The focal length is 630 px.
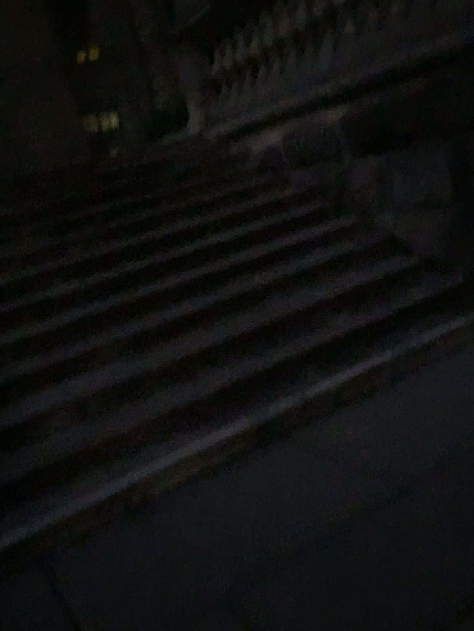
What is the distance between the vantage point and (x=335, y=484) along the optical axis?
2.61 meters

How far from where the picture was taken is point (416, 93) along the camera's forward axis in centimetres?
422

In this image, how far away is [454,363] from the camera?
11.7 ft

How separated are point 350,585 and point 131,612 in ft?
2.45

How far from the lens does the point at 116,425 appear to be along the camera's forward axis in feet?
10.6

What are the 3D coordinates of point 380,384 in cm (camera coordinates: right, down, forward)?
(80, 38, 351)

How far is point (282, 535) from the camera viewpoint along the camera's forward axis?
2356 mm

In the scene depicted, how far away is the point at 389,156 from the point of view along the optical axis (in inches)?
185

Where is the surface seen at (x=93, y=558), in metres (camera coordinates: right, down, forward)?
(-0.58, 0.98, 2.50)

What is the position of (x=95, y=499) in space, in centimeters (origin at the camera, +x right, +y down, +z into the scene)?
(-64, 83, 281)

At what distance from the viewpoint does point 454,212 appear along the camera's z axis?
433 centimetres

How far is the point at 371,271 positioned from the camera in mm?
4399

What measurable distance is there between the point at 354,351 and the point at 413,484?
142cm

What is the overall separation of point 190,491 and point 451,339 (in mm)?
1855

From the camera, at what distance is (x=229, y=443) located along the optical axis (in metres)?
3.15

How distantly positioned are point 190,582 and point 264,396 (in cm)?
142
